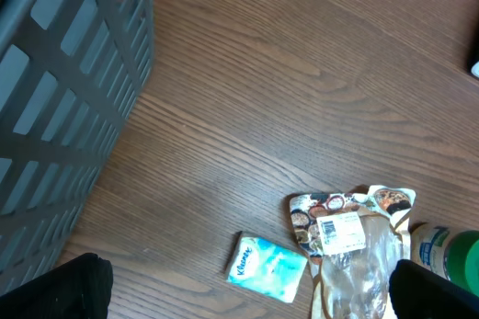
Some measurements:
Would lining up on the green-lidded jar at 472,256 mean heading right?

Yes.

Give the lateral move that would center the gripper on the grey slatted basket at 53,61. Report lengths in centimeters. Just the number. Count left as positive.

7.8

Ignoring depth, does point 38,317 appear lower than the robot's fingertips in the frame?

Yes.

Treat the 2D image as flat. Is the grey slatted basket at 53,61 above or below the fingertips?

Above.

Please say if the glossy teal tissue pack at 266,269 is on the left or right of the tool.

right

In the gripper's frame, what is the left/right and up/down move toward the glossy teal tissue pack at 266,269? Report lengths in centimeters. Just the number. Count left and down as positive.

[-2.0, 16.0]

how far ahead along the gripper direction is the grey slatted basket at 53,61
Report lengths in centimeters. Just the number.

5.6

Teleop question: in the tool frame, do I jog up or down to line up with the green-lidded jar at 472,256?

down

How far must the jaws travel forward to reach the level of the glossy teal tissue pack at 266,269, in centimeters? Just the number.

16.0

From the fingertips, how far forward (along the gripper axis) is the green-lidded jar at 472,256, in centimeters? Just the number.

15.0

